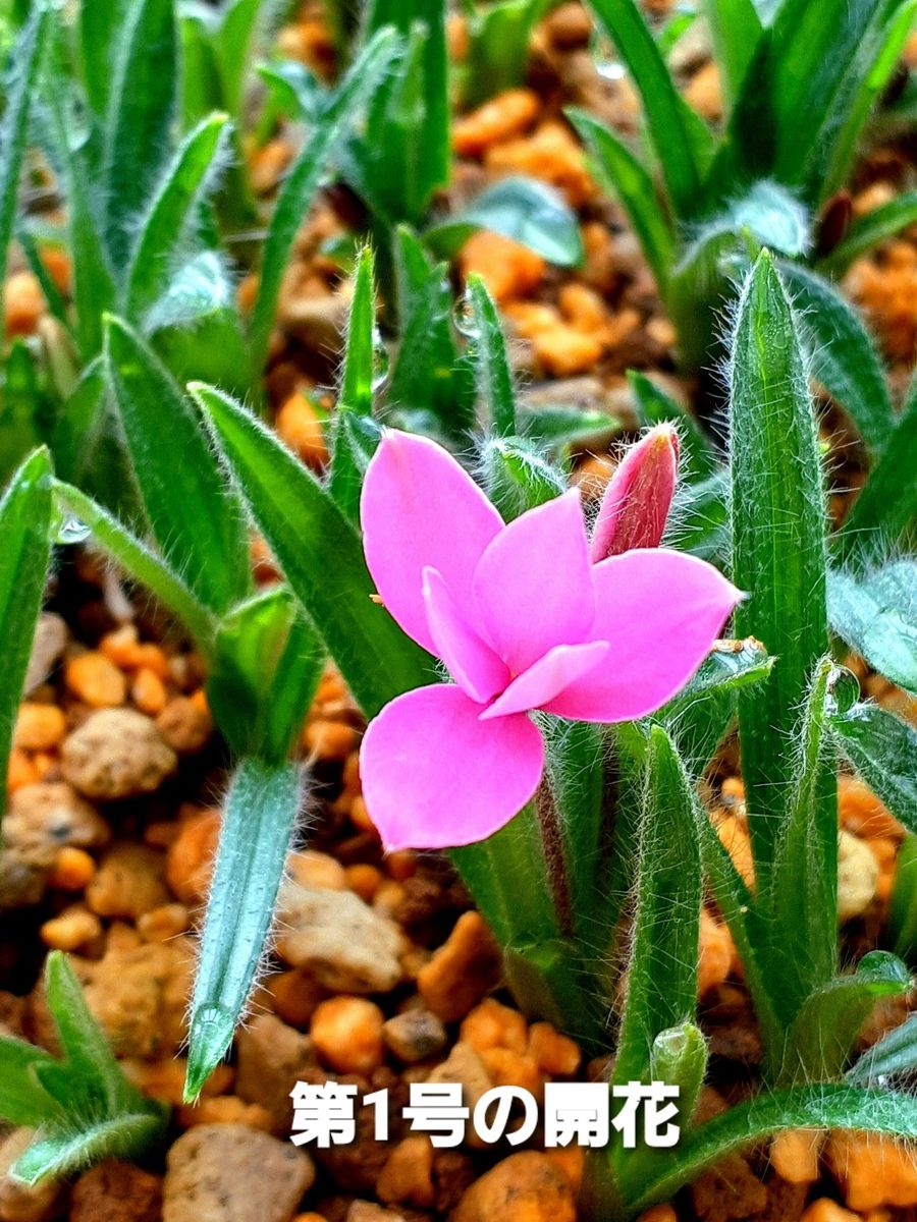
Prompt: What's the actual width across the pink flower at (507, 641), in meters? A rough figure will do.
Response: 0.02 m

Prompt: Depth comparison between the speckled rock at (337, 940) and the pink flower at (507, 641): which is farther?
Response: The speckled rock

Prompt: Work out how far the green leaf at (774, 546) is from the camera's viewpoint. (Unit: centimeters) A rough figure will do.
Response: 14 cm

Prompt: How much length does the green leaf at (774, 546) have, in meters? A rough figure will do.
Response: 0.04 m

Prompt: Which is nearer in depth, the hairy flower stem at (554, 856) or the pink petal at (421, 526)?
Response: The pink petal

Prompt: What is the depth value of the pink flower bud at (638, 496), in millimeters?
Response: 125 mm

